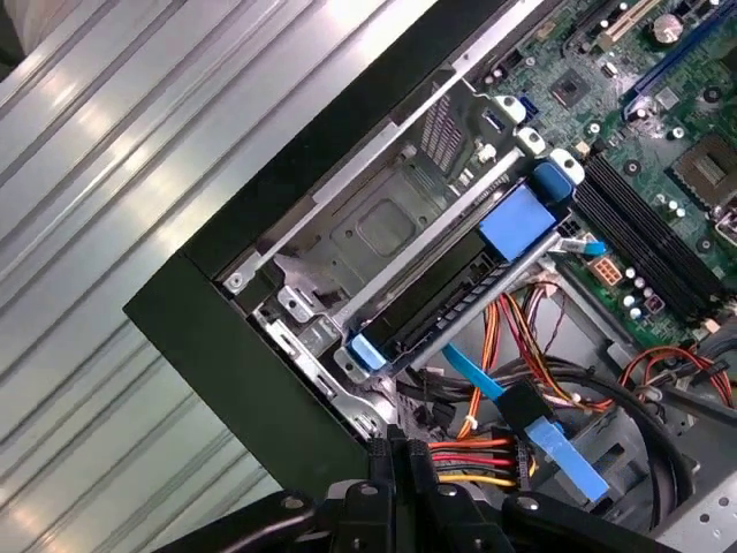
The motherboard at x=646, y=172 vs the case at x=230, y=346, which is nearer the lens?
Answer: The case.
Estimate the true distance between the motherboard at x=646, y=172 and the case at x=230, y=346.
Answer: Roughly 31.0 cm.
Please determine how far apart pixel x=77, y=430 and pixel x=509, y=88 are.
Answer: Roughly 43.3 cm.
How far from the camera would you say pixel x=403, y=402 is?
Answer: Roughly 29.2 cm.
Quick one: depth of pixel x=684, y=195?
Answer: Roughly 32.3 cm.
Could you check which is nearer to the camera, pixel x=77, y=430 or pixel x=593, y=144?
Answer: Pixel x=593, y=144.
